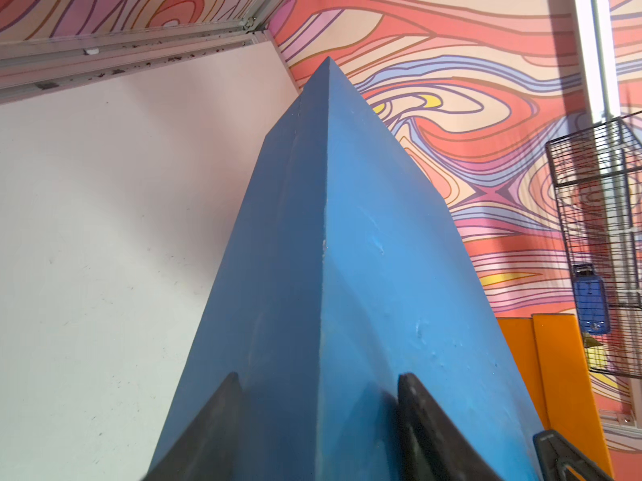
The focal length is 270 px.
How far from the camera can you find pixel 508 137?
49.8 cm

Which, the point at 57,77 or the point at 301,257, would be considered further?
the point at 57,77

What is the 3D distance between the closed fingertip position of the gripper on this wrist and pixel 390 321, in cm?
4.0

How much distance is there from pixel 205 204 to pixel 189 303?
0.413ft

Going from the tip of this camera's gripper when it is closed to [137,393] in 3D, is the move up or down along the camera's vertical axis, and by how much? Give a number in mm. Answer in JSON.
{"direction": "down", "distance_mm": 100}

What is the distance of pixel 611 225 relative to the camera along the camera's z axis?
1.609 feet

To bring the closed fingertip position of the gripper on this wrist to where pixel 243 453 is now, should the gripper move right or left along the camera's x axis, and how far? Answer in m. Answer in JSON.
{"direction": "left", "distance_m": 0.021}

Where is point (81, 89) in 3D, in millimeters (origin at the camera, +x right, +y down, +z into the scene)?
(-265, -157, 289)

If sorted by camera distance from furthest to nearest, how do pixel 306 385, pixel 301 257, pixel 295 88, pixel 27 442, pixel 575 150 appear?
pixel 295 88, pixel 575 150, pixel 27 442, pixel 301 257, pixel 306 385

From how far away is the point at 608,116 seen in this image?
0.417m

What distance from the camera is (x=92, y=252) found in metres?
0.271

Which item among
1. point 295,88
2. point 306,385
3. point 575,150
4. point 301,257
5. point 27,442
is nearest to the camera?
point 306,385

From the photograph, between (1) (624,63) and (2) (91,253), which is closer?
(2) (91,253)

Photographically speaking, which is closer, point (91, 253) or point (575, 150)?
point (91, 253)

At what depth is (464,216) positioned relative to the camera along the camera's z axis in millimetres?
612

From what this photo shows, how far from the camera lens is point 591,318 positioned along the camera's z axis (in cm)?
46.7

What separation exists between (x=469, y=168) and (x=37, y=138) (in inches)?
25.84

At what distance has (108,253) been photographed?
280mm

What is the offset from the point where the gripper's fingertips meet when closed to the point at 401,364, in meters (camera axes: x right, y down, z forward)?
(0.033, -0.004, 0.011)

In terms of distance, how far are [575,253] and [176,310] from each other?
723 millimetres

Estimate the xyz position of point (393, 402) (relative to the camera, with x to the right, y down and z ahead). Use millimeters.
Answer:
(25, 52, 94)

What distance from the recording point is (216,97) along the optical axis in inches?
16.34

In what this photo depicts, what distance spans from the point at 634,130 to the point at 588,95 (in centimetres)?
9.3

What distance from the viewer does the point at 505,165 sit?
1.724 feet

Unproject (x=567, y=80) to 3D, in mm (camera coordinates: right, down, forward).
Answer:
(391, -239, 429)

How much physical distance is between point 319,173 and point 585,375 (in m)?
0.412

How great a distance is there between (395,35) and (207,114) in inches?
14.36
